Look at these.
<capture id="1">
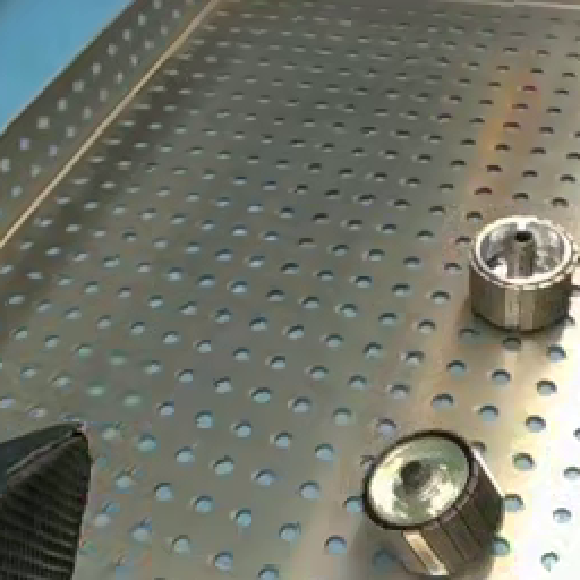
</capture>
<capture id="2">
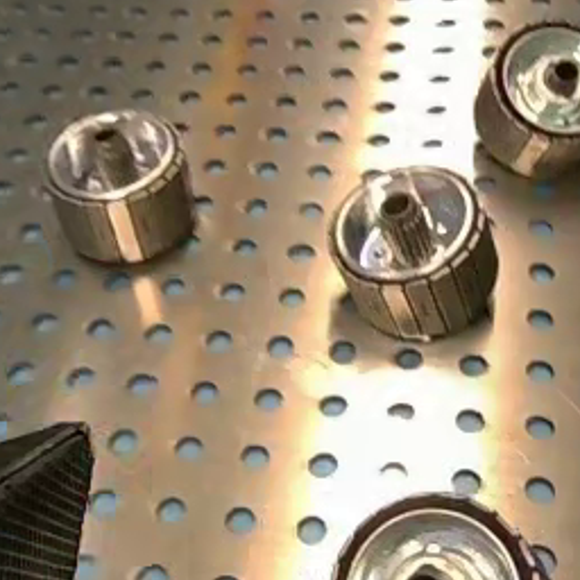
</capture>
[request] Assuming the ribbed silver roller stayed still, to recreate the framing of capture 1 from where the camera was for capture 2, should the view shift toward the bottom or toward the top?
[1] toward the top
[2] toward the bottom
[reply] [1]
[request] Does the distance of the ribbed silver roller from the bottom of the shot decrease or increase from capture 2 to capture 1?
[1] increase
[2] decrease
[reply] [2]
